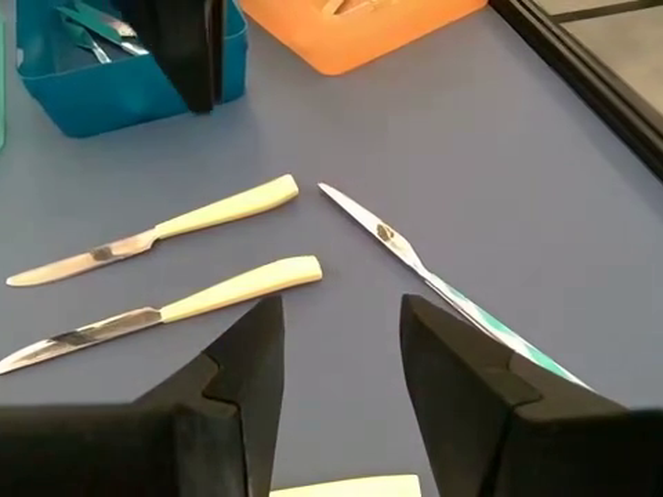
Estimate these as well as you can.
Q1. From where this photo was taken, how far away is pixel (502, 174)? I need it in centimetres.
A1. 37.6 cm

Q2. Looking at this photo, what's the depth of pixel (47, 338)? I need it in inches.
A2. 10.9 in

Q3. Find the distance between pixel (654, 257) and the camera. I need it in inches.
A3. 13.3 in

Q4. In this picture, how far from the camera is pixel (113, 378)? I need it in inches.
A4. 10.5 in

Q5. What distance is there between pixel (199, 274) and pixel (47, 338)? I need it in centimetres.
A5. 10.5 cm

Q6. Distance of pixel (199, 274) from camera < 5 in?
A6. no

